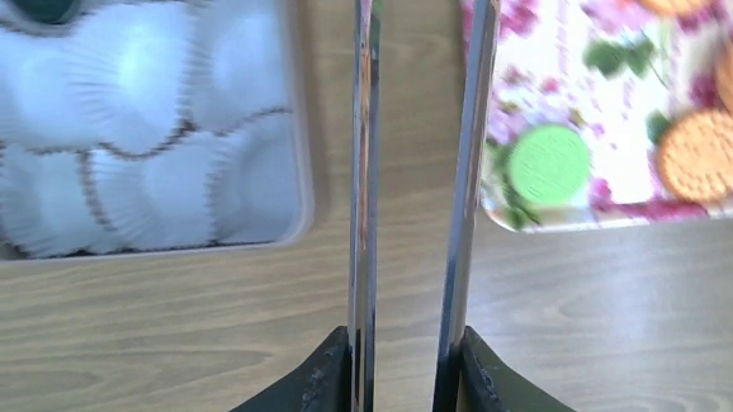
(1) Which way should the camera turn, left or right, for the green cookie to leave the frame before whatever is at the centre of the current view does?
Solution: left
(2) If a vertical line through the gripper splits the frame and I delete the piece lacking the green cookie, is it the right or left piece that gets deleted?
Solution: left
